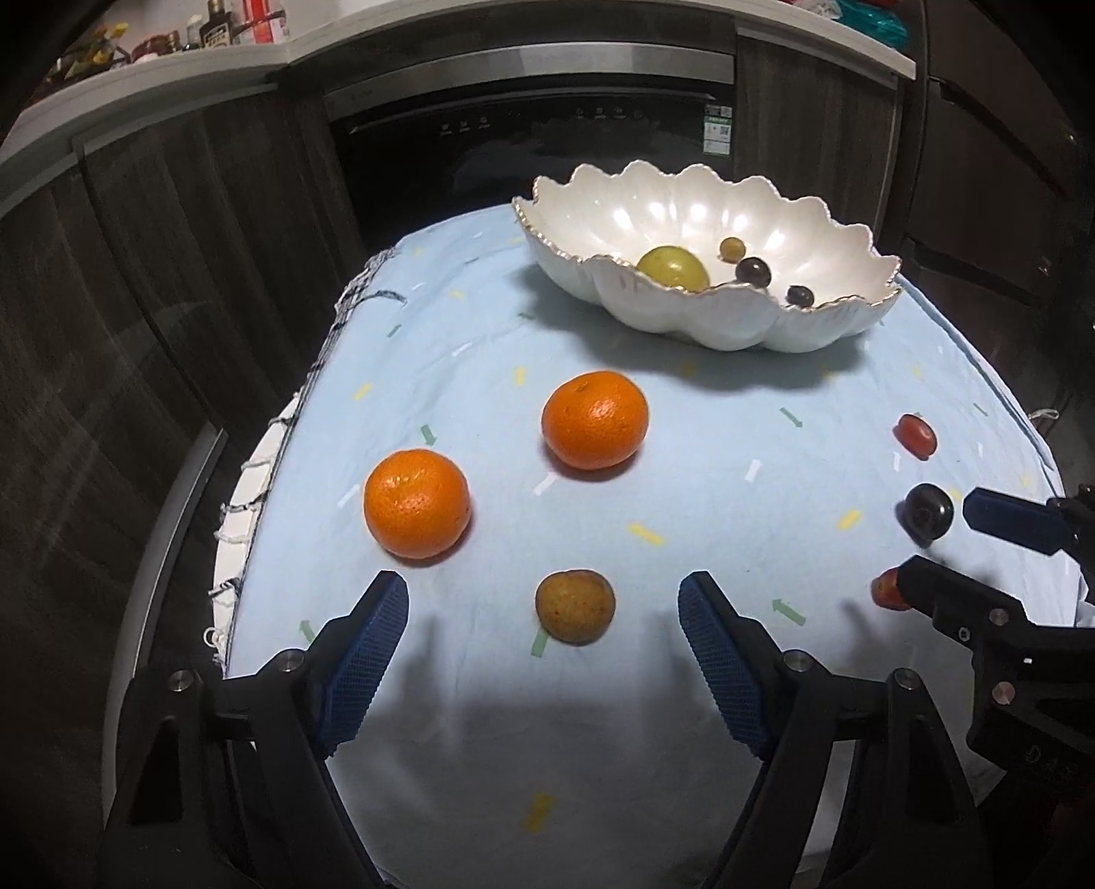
**Can you tell me whether the white scalloped bowl at (712, 315) or the oven at (534, 130) is closer to the camera?
Options: the white scalloped bowl | the oven**
the white scalloped bowl

**Is the small brown fruit at (575, 604)'s width bigger than 60 millimeters?
Options: No | Yes**
No

**Checking: how far is the white scalloped bowl at (712, 315) from the yellow-green fruit at (671, 267)?
Options: 208 millimeters | 134 millimeters | 86 millimeters | 55 millimeters**
55 millimeters

